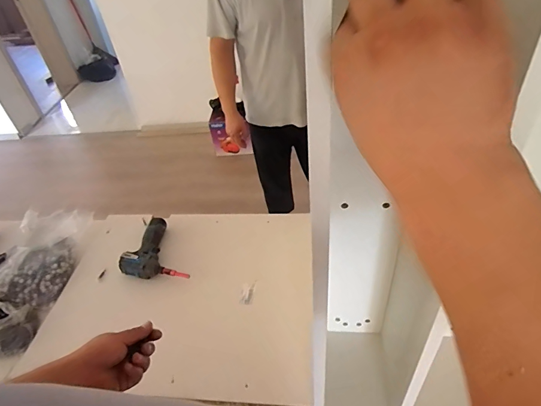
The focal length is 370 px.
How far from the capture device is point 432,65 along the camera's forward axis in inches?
7.35

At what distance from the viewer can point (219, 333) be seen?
89.5cm

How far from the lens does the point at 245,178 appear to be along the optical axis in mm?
2735

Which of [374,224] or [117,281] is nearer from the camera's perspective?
[374,224]

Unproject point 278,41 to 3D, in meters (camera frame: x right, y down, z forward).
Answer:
(0.029, -0.594, 1.361)

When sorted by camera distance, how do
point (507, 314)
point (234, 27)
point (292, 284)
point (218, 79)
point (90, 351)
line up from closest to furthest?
point (507, 314)
point (90, 351)
point (292, 284)
point (234, 27)
point (218, 79)

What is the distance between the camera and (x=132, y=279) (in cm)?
108.3

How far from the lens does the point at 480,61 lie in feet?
0.59

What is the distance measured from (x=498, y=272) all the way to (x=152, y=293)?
984 mm

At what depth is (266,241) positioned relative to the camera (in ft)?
3.61

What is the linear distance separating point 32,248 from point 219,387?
2.664 ft

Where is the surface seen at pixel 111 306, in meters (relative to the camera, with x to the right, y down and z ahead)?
(-0.443, 0.288, 1.023)

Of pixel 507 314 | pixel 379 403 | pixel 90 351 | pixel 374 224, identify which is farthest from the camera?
pixel 379 403

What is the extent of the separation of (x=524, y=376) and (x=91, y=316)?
1.05 meters

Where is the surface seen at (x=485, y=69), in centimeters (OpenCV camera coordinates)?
(10.5, -6.5, 18.2)

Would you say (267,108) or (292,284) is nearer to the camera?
(292,284)

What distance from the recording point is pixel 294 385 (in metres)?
0.78

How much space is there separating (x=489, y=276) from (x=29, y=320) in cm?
115.0

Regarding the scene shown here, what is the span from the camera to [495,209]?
0.602 feet

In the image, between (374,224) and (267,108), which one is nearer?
(374,224)

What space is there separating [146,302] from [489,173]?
0.98 meters

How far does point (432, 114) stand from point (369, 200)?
413 millimetres

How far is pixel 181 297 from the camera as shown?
3.277ft
